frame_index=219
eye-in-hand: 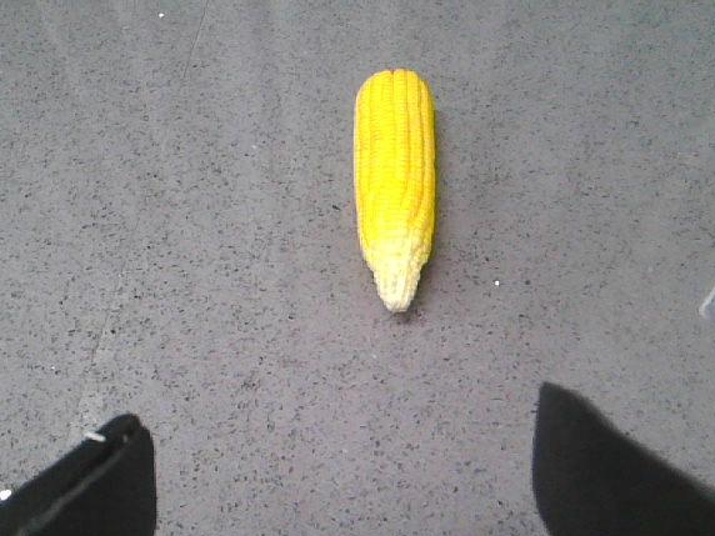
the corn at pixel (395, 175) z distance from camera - 34.5cm.
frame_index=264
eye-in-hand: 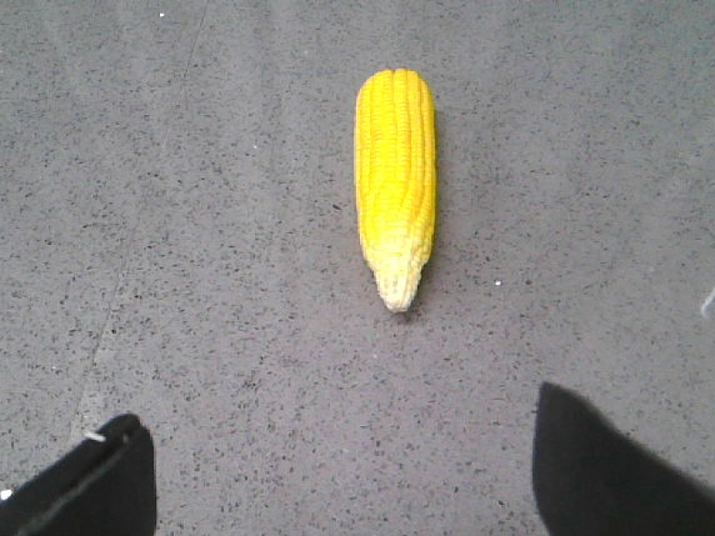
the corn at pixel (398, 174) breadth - 4.6cm.
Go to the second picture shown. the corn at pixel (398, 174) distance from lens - 34.5cm.
